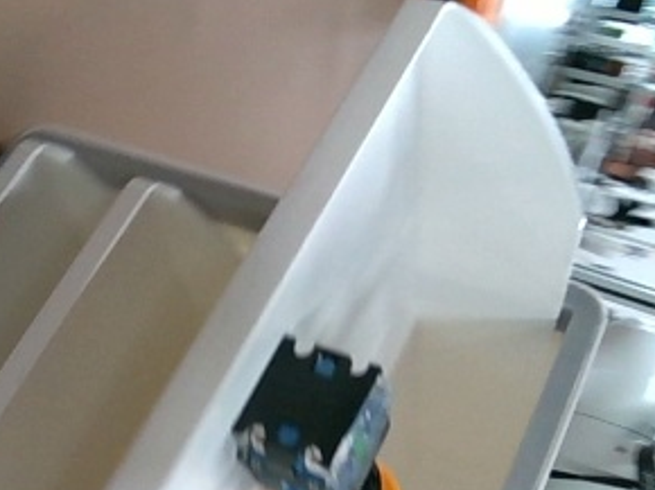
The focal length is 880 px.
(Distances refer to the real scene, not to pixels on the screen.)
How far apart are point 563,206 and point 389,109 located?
8.5 cm

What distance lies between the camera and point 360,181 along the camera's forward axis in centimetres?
24.9

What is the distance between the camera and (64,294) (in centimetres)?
36.0

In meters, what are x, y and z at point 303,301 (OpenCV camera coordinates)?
(-0.007, 0.016, 0.237)

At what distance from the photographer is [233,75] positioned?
0.636 meters

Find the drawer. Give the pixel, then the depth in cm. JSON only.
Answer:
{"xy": [434, 242], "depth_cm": 33.9}

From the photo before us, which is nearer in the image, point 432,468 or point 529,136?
point 529,136

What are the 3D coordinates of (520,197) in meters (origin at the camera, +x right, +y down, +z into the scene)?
(0.063, -0.015, 0.307)

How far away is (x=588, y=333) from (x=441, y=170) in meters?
0.089

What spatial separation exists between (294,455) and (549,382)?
14.3 cm

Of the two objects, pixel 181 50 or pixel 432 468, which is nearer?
pixel 432 468

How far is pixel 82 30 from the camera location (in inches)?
17.89

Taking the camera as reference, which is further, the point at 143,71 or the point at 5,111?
the point at 143,71

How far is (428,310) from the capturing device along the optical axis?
369mm

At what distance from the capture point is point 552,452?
0.312m

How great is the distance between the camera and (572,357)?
1.092 ft

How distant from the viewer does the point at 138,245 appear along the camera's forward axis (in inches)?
15.56

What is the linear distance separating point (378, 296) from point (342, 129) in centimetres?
9.3
